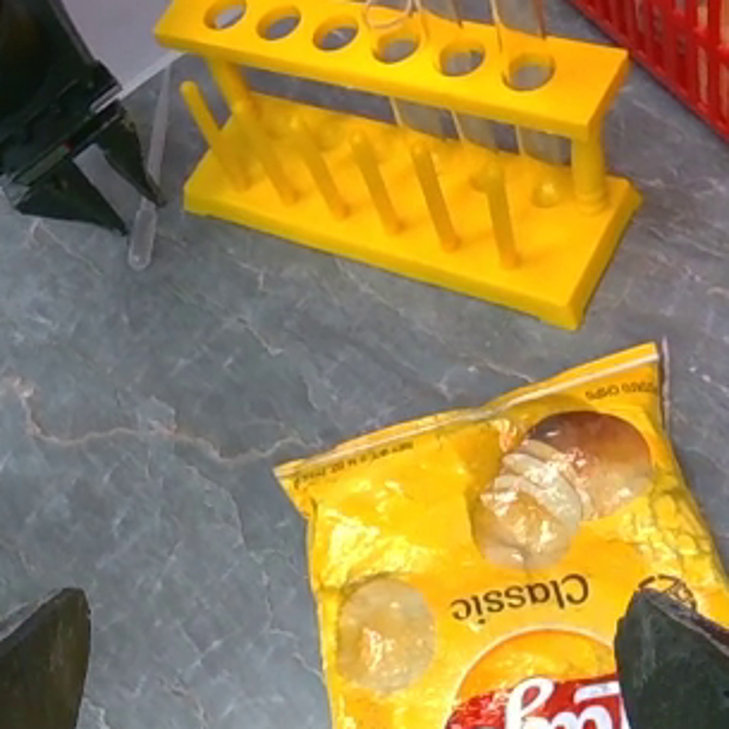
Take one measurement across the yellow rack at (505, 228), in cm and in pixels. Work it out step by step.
True size ≈ 21.9 cm
Edge pixels: (194, 116), (638, 196)
Size in the image = sqrt((638 - 194)^2 + (196 - 116)^2) = 451 px
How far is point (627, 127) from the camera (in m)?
0.466
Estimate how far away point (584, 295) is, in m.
0.429
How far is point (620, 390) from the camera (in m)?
0.390
